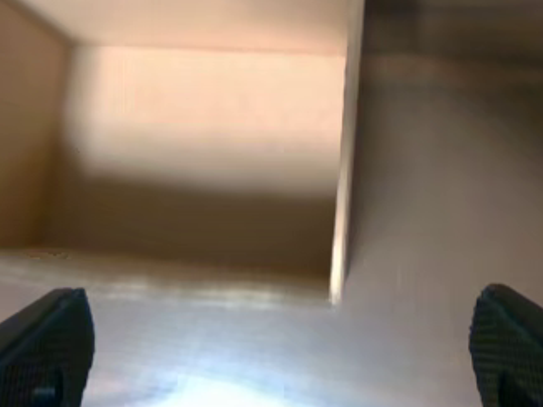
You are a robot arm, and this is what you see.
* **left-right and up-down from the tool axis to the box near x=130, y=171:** 0.09 m to the left, 0.09 m down.
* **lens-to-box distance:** 0.34 m.
